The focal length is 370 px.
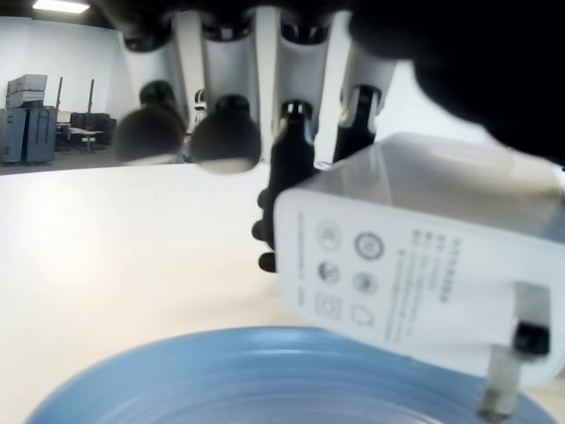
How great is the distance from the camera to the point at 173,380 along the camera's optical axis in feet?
0.380

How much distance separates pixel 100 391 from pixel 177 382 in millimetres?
30

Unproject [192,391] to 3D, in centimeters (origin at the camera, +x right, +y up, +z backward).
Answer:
(-3.2, -6.1, -11.7)

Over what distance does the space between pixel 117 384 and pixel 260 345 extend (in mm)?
59

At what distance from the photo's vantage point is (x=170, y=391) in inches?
4.45

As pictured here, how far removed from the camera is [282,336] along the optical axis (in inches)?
5.54

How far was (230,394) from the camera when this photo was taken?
0.123 m

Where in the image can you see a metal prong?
(531, 309)

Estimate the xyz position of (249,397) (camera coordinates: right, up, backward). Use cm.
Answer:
(-1.2, -6.6, -12.5)

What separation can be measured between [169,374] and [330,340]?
0.215ft

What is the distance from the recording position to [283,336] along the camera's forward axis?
0.462 feet

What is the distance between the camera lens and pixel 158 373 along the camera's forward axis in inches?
4.46

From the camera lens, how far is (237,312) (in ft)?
0.658

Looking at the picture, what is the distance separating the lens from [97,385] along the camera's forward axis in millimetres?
95
